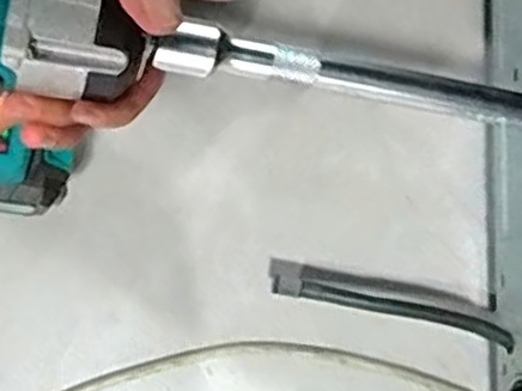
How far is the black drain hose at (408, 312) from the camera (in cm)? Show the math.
Opposite edges: (274, 279), (513, 340)
True span ≈ 16.8 cm
Apparent span = √((513 - 274)² + (340 - 279)²) = 247 px
Focal length ≈ 830 px
Distance = focal length · true span / apparent span = 830 · 16.8 / 247 = 56.5 cm
